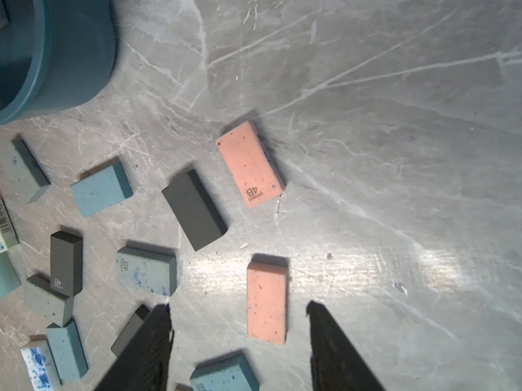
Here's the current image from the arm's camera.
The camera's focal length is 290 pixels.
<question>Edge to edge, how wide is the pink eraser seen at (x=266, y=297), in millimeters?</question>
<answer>26</answer>
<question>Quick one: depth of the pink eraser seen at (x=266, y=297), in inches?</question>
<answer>7.1</answer>
